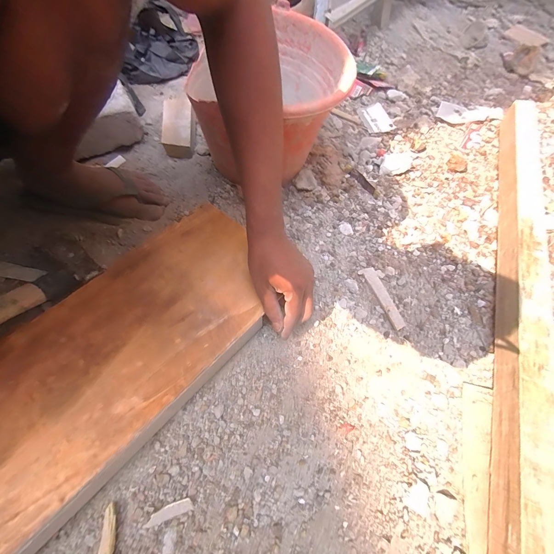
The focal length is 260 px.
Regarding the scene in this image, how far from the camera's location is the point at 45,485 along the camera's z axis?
0.26m

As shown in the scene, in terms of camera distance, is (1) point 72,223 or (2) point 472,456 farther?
(1) point 72,223

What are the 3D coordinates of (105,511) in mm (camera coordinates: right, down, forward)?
(-190, 259, 291)

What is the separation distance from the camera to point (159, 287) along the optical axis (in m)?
0.38

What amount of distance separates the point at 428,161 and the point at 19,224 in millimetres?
824

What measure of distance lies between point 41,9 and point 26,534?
0.43 m

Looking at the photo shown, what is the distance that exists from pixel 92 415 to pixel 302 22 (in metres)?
0.66

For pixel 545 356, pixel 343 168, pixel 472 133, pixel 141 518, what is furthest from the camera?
pixel 472 133

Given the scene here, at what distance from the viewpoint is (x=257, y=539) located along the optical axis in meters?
0.29

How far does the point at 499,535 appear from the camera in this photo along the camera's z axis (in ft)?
0.92

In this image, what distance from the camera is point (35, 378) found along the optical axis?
1.035 ft

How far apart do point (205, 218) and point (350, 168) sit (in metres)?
0.32

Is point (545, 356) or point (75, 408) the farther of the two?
point (545, 356)

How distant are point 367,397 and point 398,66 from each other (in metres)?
0.98

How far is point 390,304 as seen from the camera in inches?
16.74

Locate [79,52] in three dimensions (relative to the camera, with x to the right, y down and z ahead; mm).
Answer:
(-163, -185, 216)

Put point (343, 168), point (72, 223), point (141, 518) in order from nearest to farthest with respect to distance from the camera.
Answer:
point (141, 518)
point (72, 223)
point (343, 168)

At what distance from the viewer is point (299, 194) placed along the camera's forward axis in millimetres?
532

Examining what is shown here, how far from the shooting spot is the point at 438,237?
0.50 metres

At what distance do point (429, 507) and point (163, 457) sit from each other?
326mm

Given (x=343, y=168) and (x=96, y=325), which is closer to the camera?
(x=96, y=325)

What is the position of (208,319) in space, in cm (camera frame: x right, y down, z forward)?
(-9.3, 5.8, 35.5)

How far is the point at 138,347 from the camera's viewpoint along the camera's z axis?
1.098ft
